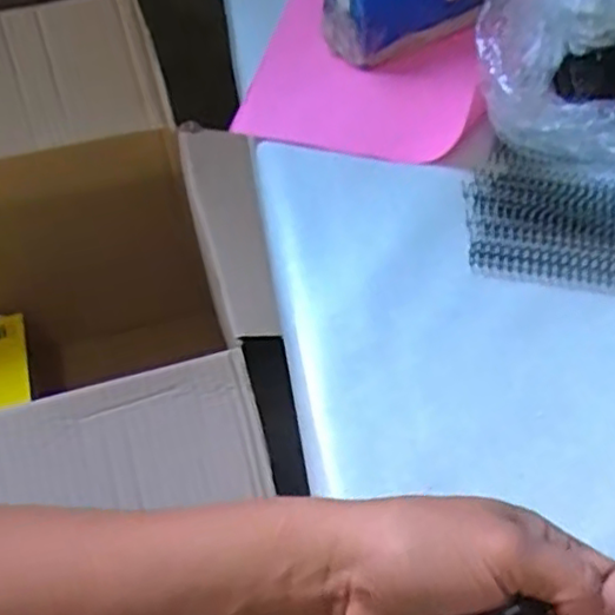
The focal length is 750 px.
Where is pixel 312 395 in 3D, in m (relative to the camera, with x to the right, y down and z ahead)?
(0.004, 0.052, 0.438)

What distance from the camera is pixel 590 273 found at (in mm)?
470

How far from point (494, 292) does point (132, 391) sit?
27.9cm

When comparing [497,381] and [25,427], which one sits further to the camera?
[25,427]

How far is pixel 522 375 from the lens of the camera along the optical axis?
1.411ft

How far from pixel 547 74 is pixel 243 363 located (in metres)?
0.303

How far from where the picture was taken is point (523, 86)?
51.5 centimetres

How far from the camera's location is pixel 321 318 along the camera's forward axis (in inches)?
18.63

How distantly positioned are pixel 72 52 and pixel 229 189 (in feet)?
0.731

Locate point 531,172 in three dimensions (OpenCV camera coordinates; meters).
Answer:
(0.156, -0.092, 0.520)

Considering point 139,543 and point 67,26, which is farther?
point 67,26

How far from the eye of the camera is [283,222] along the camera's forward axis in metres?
0.512

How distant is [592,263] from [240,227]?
17.66 inches

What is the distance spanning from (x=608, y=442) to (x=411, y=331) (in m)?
0.130

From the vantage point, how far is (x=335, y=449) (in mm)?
411

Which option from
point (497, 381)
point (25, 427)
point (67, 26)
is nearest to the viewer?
point (497, 381)

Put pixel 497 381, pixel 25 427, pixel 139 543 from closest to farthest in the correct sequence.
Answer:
pixel 139 543 → pixel 497 381 → pixel 25 427

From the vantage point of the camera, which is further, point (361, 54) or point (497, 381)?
point (361, 54)

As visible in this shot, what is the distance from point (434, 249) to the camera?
488mm

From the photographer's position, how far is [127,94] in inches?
38.21

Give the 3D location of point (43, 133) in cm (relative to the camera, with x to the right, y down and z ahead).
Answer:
(-33.6, -22.0, 101.7)

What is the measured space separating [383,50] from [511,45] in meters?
0.116

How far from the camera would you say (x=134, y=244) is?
0.846 metres
